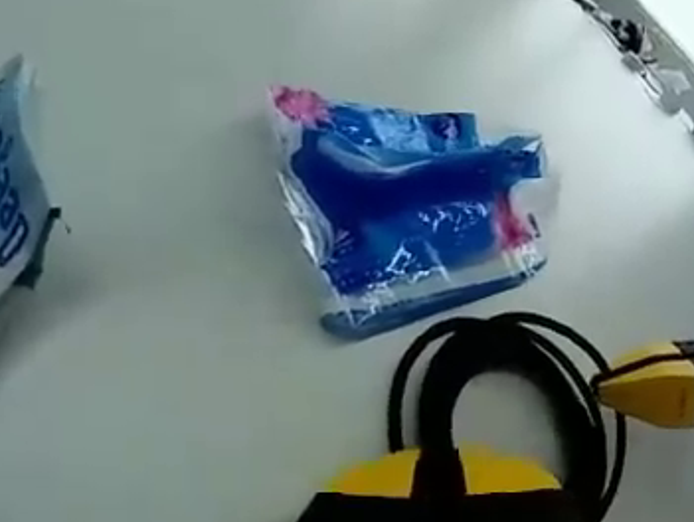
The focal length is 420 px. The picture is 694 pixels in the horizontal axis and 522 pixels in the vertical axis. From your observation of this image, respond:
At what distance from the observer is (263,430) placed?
0.387 ft

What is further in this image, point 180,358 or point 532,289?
point 532,289

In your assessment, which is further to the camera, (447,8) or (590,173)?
(447,8)

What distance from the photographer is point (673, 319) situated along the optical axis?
0.854 ft

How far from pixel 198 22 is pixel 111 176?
0.112 metres

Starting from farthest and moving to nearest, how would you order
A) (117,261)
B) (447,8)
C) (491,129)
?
(447,8), (491,129), (117,261)

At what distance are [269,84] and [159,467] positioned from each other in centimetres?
16.9

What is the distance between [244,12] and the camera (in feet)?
0.693

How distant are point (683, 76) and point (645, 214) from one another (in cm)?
128.0

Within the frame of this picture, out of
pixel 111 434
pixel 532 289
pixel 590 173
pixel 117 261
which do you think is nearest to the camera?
pixel 111 434

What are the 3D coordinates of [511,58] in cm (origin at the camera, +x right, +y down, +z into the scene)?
(15.3, -20.4, 35.6)

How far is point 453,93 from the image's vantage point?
0.858 feet

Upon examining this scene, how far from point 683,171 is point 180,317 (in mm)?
776

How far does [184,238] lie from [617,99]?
0.651 metres

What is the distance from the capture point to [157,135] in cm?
15.1

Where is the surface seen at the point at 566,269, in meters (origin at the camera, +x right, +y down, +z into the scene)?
(0.128, 0.005, 0.220)

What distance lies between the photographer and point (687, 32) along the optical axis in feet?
4.536

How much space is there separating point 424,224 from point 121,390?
13.0 cm

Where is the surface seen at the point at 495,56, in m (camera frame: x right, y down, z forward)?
(0.129, -0.193, 0.337)

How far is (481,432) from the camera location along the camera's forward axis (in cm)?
14.5

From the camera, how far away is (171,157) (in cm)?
14.9

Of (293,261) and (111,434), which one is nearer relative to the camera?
(111,434)

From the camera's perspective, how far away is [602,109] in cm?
42.7
